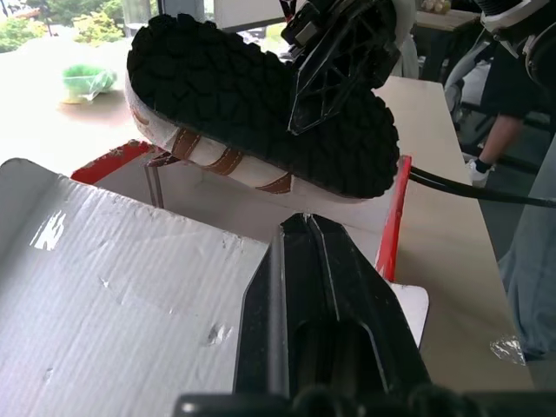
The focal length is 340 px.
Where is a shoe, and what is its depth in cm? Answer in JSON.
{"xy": [209, 82], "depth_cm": 15.2}
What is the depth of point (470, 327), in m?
0.235
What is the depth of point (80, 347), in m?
0.132
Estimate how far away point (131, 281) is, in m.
0.144
